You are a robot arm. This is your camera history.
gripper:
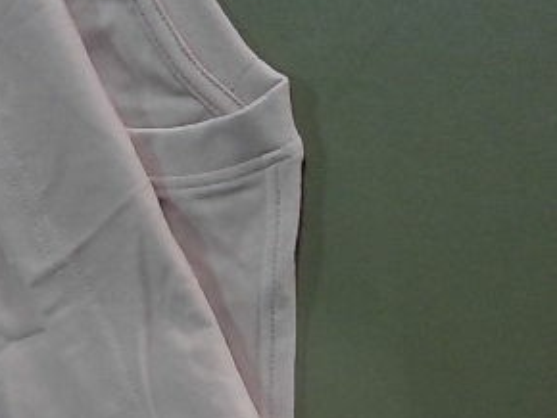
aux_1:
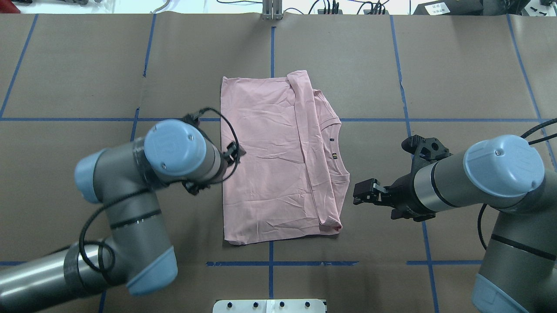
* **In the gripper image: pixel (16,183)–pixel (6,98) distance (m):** 0.029
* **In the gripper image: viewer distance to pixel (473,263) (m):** 0.272
